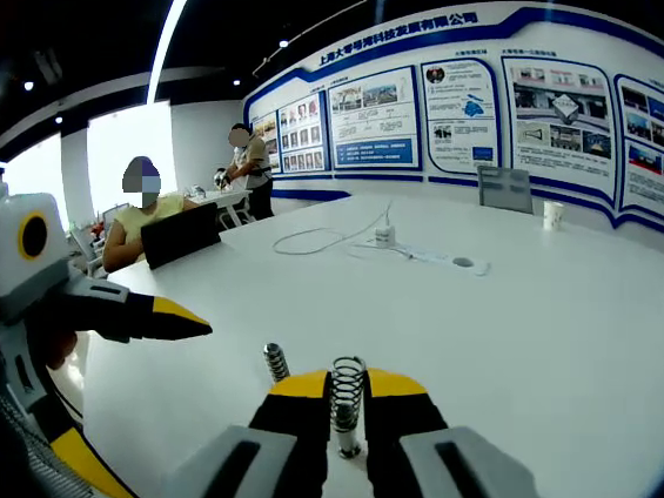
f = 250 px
Question: Which object lies further away from the lens, point x=299, y=291 or point x=414, y=230?
Answer: point x=414, y=230

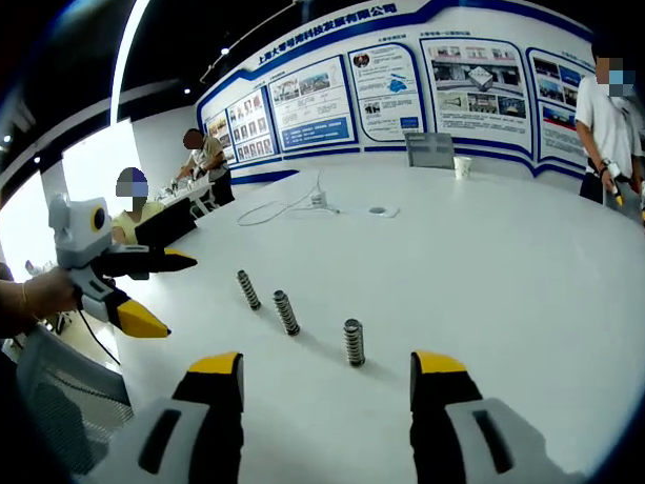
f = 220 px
Question: Which object lies further away from the lens, point x=500, y=155 or point x=367, y=365?
Answer: point x=500, y=155

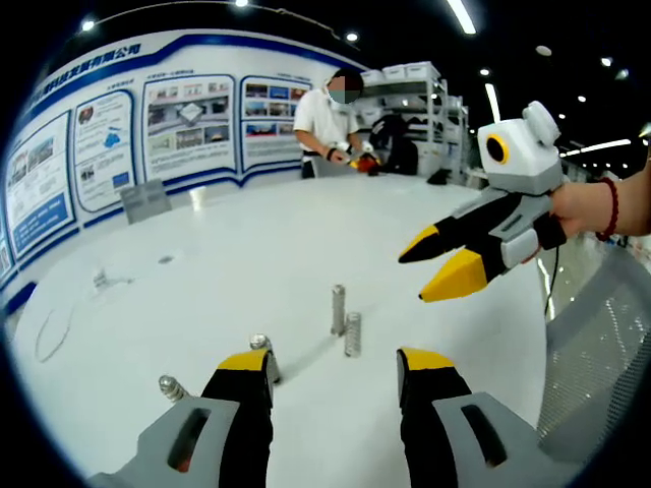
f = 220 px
Question: Which object lies further away from the lens, point x=488, y=362 or point x=166, y=200?
Answer: point x=166, y=200

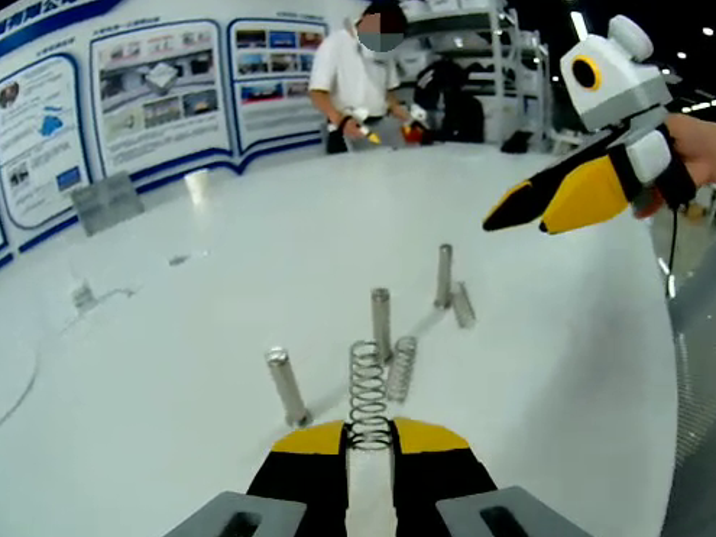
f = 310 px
Question: Which object lies further away from the lens, point x=452, y=129 or point x=388, y=90?
Answer: point x=452, y=129

